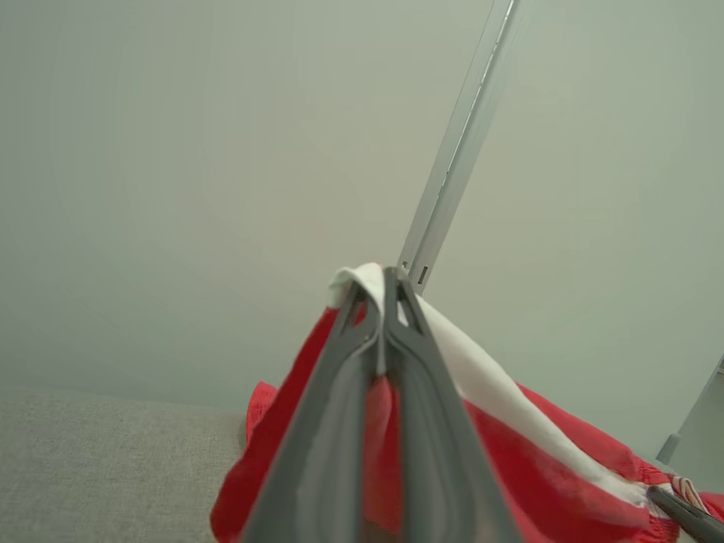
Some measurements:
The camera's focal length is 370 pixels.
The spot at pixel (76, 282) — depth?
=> 541 millimetres
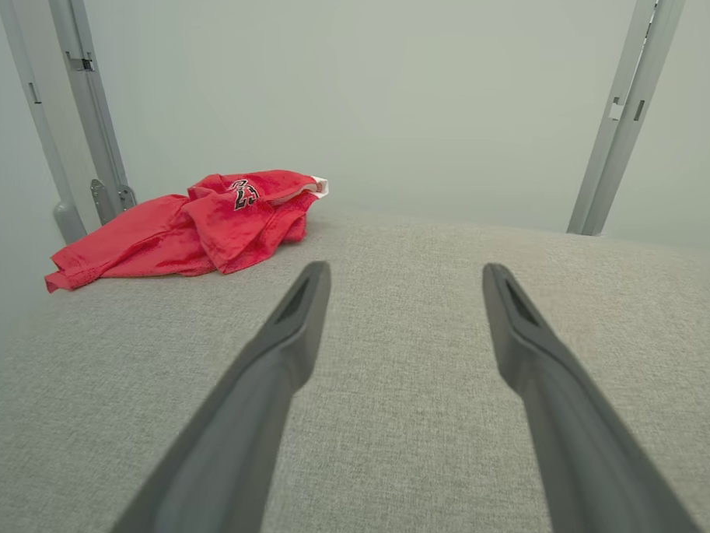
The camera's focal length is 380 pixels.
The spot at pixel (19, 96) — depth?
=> 664 millimetres
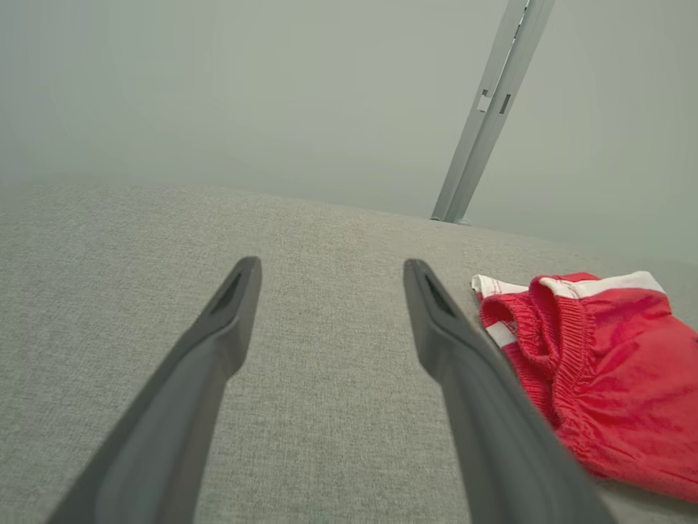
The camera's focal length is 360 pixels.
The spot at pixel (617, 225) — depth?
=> 820 millimetres
